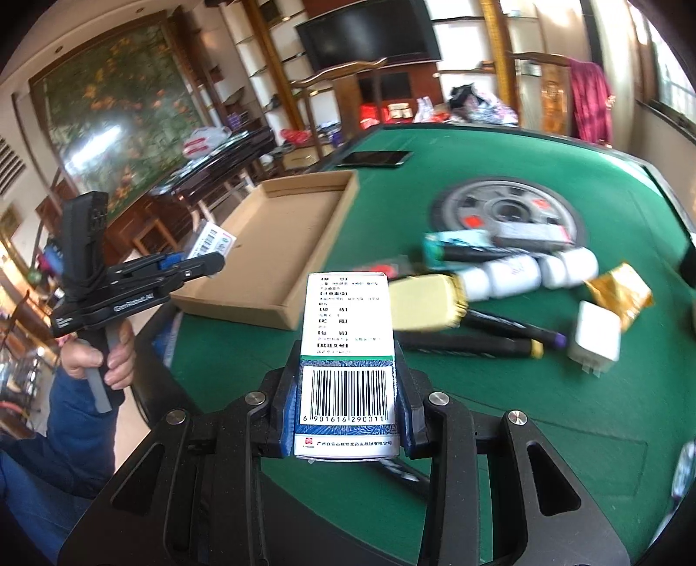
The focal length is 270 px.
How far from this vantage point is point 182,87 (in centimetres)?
208.8

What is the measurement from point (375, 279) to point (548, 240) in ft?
0.78

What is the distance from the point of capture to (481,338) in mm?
196

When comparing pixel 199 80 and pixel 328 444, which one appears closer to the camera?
pixel 328 444

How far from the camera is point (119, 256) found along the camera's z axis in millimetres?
1971

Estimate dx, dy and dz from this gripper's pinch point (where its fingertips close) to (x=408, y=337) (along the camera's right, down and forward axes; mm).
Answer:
(53, 8, 88)

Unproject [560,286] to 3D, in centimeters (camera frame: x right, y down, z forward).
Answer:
(21.4, 0.2, 20.3)

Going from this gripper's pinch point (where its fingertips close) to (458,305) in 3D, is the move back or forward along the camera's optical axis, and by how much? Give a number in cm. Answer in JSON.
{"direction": "forward", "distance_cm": 8.1}

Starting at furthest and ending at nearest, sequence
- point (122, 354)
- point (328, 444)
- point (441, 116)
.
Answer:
point (441, 116) > point (122, 354) > point (328, 444)

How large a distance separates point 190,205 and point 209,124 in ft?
6.62

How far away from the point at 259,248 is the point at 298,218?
0.08m

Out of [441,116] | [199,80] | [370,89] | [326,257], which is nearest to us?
[326,257]

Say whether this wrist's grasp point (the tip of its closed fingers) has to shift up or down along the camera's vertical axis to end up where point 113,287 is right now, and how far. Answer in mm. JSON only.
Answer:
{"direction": "up", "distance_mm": 34}

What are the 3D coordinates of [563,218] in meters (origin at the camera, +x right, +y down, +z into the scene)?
(0.299, -0.089, 0.268)

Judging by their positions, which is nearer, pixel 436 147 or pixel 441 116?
pixel 436 147

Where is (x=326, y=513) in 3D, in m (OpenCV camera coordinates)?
(-0.014, 0.170, 0.145)

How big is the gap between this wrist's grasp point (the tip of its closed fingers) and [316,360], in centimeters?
4.0

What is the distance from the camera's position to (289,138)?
249.5 cm

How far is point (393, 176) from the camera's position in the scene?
45.8 centimetres

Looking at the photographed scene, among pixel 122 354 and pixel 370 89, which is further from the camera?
pixel 370 89

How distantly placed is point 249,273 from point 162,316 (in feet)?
0.59

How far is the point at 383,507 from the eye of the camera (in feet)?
0.46

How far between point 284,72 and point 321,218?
282.9 cm

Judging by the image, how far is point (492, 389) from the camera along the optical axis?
17.6cm

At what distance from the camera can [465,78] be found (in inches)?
59.22

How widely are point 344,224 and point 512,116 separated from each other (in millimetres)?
1888

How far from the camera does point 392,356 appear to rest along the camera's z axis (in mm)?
91
